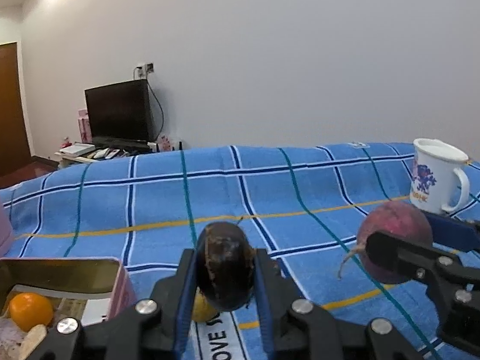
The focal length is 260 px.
| the dark wrinkled fruit @ (x=223, y=250) grip opening | 2.4 centimeters. |
| nearer the camera, the blue checked cloth or the dark wrinkled fruit @ (x=223, y=250) | The dark wrinkled fruit. |
